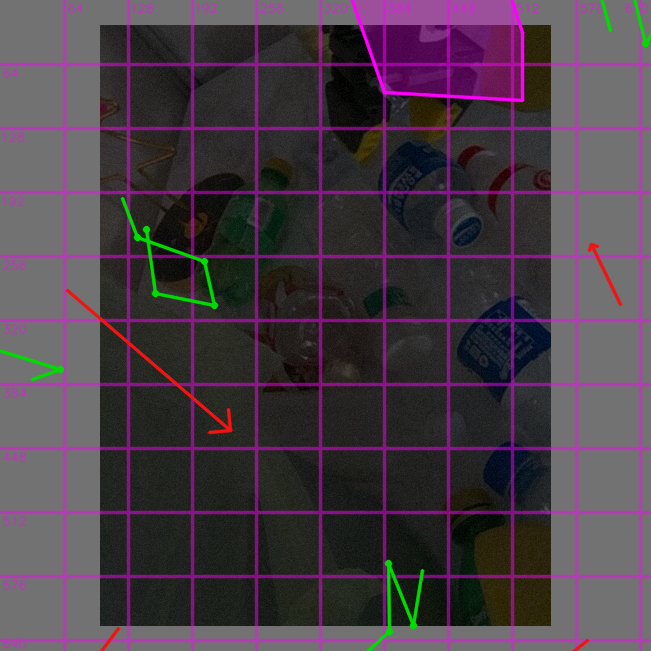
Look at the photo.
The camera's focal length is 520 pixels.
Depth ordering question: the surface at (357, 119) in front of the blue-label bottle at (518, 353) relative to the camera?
No.
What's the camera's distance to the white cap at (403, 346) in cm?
Around 35 centimetres.
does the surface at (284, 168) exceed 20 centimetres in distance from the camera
Yes.
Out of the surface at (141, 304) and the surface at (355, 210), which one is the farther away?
The surface at (355, 210).
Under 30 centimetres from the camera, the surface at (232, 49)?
No.
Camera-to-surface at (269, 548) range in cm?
Around 14 centimetres.
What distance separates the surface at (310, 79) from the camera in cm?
Around 65 centimetres.
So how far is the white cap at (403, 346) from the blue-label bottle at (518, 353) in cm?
Around 9 centimetres.
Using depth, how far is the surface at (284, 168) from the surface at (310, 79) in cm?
Around 19 centimetres.
